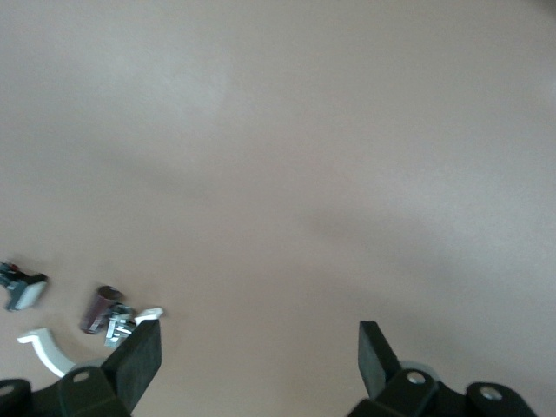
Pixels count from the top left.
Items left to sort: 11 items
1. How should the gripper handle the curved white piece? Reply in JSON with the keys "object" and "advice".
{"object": "curved white piece", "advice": "Close the jaws gently across its narrow width and avoid knocking the items beside it."}
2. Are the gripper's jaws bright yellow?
No, the gripper's jaws are black.
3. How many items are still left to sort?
11 items
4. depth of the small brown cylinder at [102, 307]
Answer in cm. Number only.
44.4
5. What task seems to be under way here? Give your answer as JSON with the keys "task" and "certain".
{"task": "possibly picking up or sorting small items from a flat surface", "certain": false}
